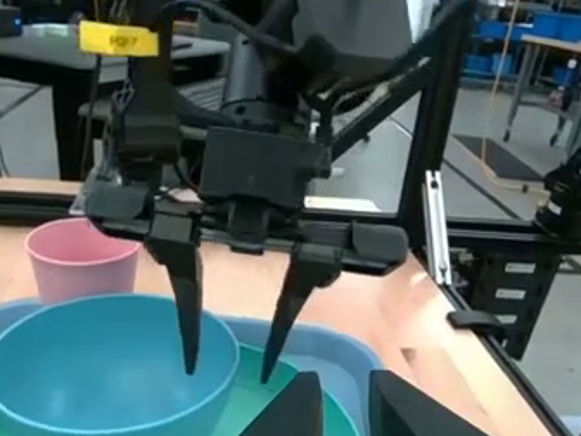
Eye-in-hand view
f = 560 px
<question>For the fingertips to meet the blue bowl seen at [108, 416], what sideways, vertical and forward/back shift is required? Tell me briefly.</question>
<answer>That's 0.135m to the left, 0.157m down and 0.235m forward.</answer>
